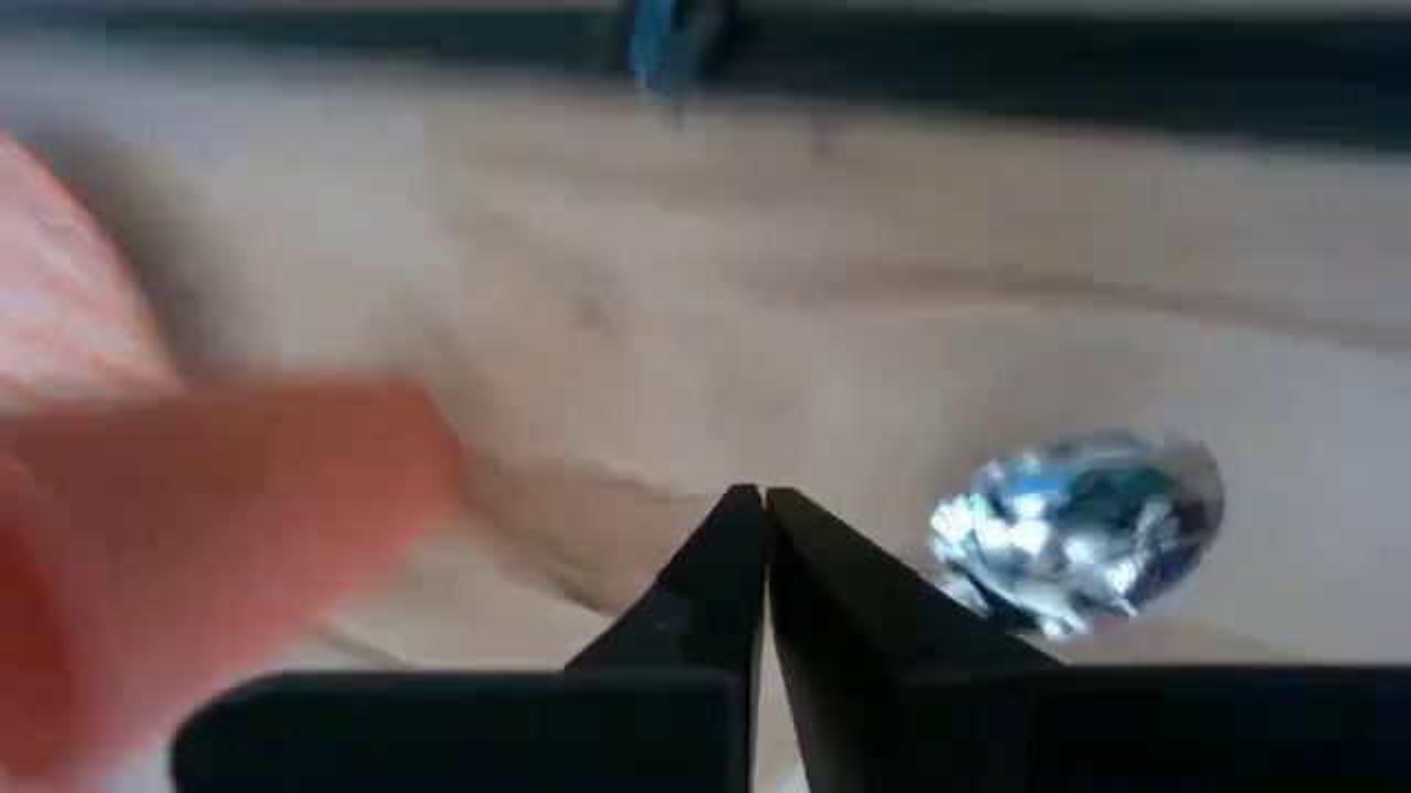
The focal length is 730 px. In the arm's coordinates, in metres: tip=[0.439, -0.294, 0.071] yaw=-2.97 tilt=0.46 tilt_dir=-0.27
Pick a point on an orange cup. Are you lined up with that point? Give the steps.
Orange cup: pixel (208, 509)
Going straight down, the gripper lands at: (862, 435)
Offset right in the picture ≈ -0.107 m
Offset up in the picture ≈ -0.007 m
Picture right, in the arm's axes = (cos(yaw), sin(yaw)) = (cos(-2.97), sin(-2.97)) = (-0.985, -0.171)
Picture up, in the arm's axes = (-sin(yaw), cos(yaw)) = (0.171, -0.985)
Move = offset right × picture right + offset up × picture up = -0.107 × (-0.985, -0.171) + (-0.007) × (0.171, -0.985) = (0.104, 0.025) m
New position = tip + move = (0.439, -0.294) + (0.104, 0.025) = (0.543, -0.269) m
Length of the move = √(0.104² + 0.025²) = 0.107 m
Lined up (within 0.02 m)? 0.107 ≥ 0.02, so no
